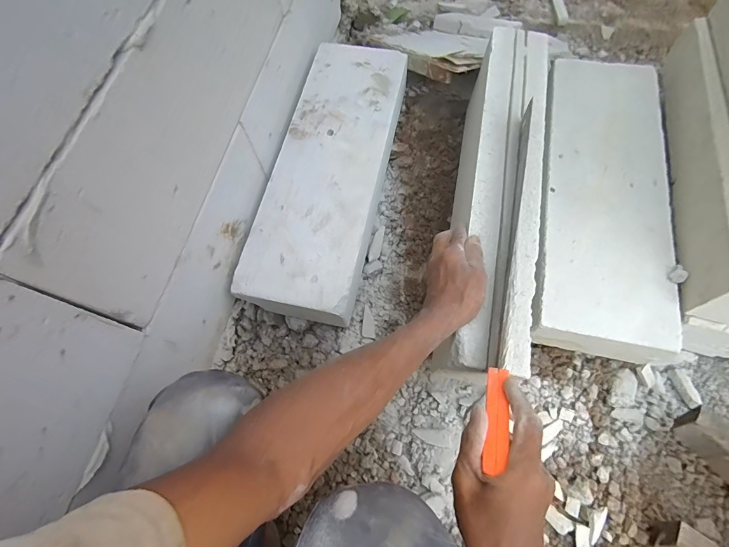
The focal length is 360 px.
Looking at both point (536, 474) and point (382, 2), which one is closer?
point (536, 474)

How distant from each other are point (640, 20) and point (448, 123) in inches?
26.69

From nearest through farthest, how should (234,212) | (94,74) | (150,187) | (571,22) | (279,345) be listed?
(94,74)
(150,187)
(234,212)
(279,345)
(571,22)

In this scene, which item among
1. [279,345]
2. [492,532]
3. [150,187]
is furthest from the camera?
[279,345]

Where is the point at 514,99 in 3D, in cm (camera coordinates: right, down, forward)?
(24.7, -28.6, 59.1)

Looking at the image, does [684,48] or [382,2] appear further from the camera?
[382,2]

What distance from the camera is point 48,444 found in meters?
0.353

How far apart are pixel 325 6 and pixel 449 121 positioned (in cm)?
40.3

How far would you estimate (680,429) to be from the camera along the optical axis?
519 millimetres

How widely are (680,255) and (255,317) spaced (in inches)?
29.13

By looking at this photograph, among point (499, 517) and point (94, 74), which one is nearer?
point (499, 517)

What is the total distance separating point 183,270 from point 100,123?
218 mm

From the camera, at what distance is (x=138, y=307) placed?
43.9 cm

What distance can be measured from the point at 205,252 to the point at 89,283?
203mm

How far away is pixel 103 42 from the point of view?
331 mm

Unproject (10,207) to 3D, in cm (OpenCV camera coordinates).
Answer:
(-28.0, -5.2, 28.3)

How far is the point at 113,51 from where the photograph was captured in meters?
0.342

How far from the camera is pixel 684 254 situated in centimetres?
57.3

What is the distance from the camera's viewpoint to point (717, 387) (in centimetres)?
62.1

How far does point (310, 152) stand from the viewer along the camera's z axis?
0.694m

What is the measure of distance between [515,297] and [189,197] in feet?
1.522

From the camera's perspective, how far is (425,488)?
58.0 centimetres

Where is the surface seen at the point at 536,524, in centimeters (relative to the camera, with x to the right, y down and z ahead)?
(14.2, 20.7, 29.6)
